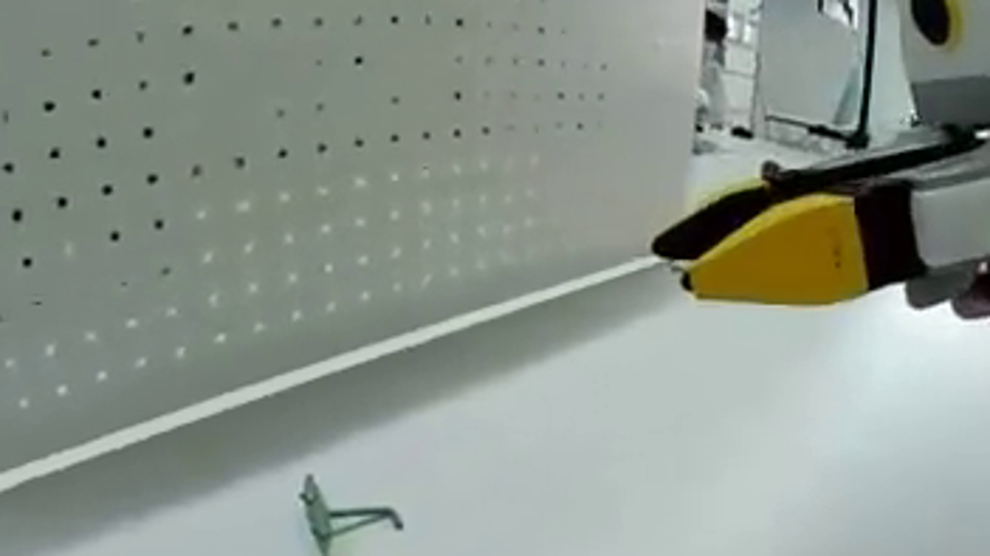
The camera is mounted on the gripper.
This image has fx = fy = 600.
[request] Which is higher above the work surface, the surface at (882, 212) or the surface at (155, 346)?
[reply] the surface at (882, 212)
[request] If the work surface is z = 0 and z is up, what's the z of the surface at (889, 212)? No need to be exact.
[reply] ~18 cm
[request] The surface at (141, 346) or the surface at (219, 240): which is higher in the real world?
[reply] the surface at (219, 240)
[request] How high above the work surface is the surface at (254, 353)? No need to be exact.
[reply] ~3 cm
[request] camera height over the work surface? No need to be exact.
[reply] ~21 cm
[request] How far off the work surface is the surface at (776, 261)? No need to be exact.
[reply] ~16 cm
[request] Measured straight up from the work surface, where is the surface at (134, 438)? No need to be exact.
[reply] ~0 cm
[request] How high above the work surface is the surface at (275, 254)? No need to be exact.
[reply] ~9 cm
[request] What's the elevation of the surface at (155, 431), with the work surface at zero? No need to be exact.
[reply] ~0 cm
